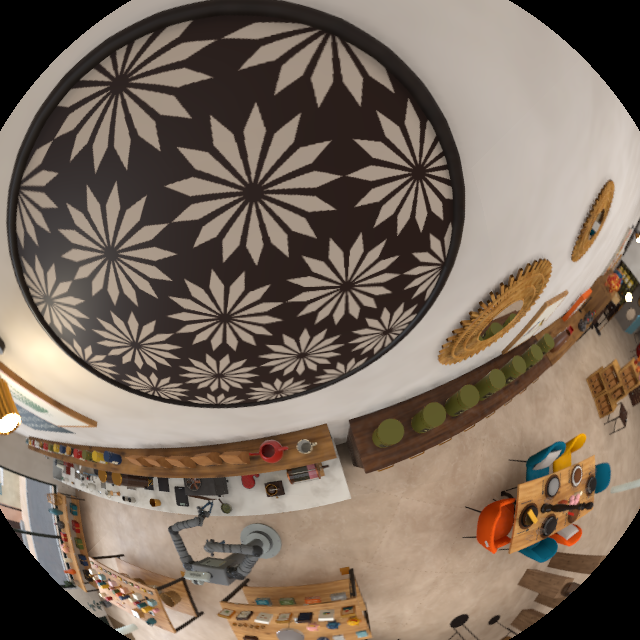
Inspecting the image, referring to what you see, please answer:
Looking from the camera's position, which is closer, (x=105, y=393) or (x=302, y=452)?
(x=105, y=393)

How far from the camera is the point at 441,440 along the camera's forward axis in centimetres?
113.7

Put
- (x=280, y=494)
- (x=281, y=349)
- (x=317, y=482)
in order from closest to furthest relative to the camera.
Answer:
(x=281, y=349), (x=280, y=494), (x=317, y=482)

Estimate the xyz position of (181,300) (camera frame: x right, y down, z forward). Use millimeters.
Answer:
(-194, -27, 272)

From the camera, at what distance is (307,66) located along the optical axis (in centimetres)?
10.3

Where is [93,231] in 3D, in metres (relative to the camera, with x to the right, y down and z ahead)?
(-0.263, -0.103, 0.149)

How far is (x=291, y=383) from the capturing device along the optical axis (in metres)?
0.568

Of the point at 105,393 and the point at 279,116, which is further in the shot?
the point at 105,393

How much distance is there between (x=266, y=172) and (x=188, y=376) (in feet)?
1.424

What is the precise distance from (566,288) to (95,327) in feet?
7.364

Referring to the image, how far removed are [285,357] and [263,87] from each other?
442 millimetres

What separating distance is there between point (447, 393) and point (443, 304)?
1120mm

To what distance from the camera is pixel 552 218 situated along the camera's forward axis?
0.344 meters

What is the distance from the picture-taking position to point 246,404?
606mm

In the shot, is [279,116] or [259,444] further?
[259,444]

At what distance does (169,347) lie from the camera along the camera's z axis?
0.338 m

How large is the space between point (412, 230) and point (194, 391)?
580 mm

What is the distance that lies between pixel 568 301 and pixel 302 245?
2701 mm

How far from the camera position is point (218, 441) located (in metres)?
1.108

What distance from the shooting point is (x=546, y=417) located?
2.103m

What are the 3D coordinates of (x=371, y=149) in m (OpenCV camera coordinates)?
(0.054, -0.179, 0.183)

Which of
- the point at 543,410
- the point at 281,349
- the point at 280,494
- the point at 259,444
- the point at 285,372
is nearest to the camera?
the point at 281,349

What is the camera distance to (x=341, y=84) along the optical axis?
0.123m
